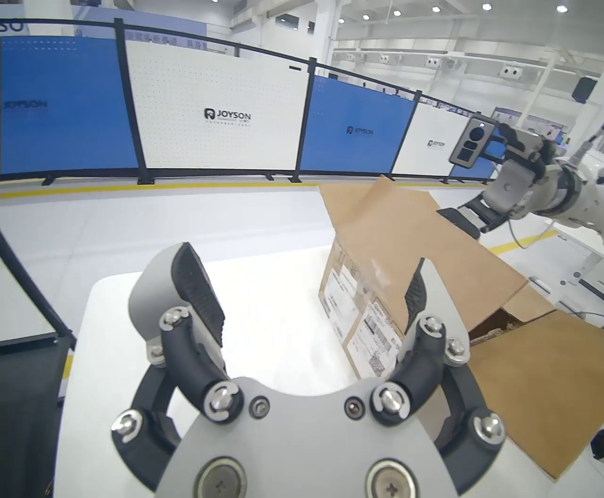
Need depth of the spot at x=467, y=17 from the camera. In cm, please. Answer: The camera is 429.7 cm from the spot at x=467, y=17.
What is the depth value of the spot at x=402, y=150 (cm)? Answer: 305.9 cm, roughly.
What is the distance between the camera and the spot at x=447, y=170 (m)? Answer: It's 3.695 m away.
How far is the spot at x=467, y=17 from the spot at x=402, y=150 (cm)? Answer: The distance is about 446.8 cm.
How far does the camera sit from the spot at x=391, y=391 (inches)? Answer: 2.4 in, roughly.
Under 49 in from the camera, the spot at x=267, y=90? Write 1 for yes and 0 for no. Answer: 0
